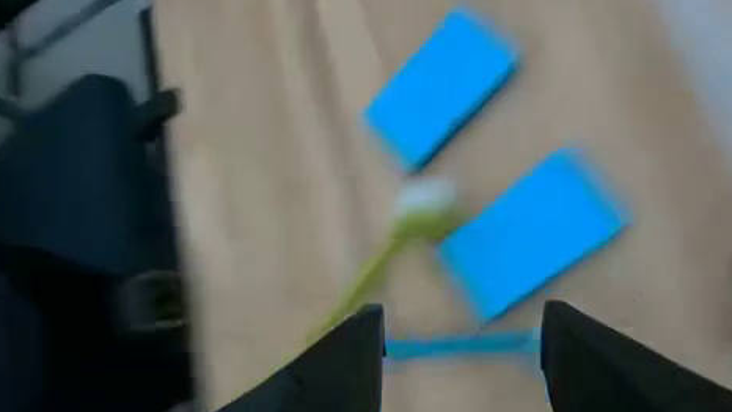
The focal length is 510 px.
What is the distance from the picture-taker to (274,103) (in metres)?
0.444

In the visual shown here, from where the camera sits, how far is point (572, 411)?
0.084 metres

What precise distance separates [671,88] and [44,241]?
1.119 meters

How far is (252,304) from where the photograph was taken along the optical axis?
16.29 inches

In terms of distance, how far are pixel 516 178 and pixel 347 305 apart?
0.481 feet

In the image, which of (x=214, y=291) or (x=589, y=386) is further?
(x=214, y=291)

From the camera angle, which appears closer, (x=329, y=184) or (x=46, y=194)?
(x=329, y=184)

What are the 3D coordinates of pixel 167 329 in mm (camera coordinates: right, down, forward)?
(-159, 100, 418)

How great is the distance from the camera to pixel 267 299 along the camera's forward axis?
1.334 feet

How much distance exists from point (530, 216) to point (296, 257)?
0.186 metres

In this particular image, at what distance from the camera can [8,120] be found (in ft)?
3.879

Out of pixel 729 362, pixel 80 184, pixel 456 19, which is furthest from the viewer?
pixel 80 184

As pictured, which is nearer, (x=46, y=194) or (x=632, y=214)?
(x=632, y=214)

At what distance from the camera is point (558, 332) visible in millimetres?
89

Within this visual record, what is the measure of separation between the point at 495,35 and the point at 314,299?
0.227m

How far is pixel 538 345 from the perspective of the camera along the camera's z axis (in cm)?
29.8

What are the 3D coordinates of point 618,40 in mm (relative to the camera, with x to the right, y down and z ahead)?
(160, -105, 314)

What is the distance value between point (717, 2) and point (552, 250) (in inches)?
6.97

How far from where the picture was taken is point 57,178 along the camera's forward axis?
106.6 cm

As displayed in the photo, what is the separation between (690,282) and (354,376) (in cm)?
26.8

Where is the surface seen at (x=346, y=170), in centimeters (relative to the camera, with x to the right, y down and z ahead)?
(-1.4, -2.7, 39.5)

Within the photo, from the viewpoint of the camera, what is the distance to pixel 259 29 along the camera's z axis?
18.45 inches

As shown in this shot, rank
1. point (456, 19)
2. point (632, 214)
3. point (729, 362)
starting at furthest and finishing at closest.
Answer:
point (456, 19), point (632, 214), point (729, 362)
